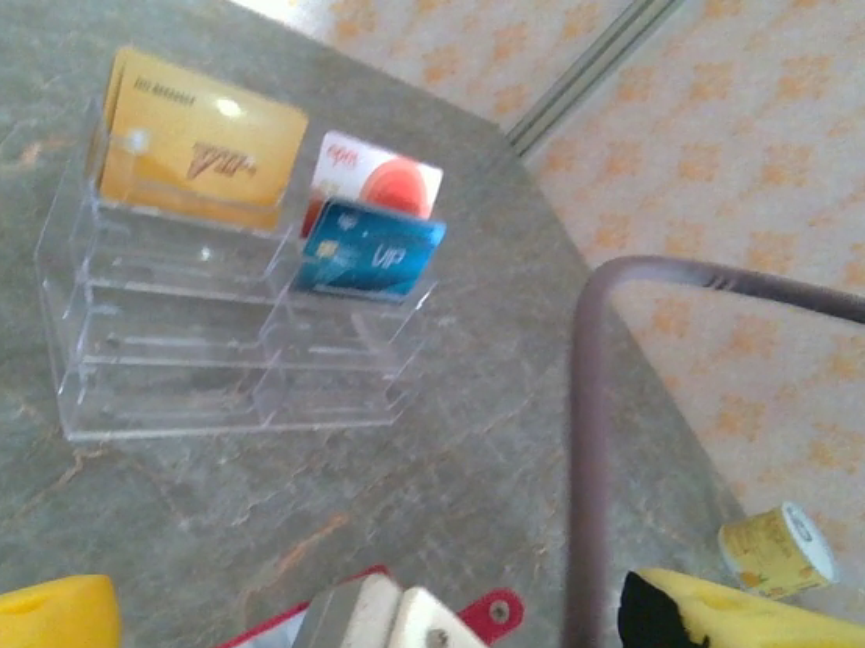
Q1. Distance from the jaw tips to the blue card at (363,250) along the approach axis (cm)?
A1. 25.8

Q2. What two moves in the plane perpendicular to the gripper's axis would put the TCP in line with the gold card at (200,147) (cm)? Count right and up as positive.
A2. [-7.2, 4.6]

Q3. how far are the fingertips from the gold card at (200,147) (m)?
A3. 0.228

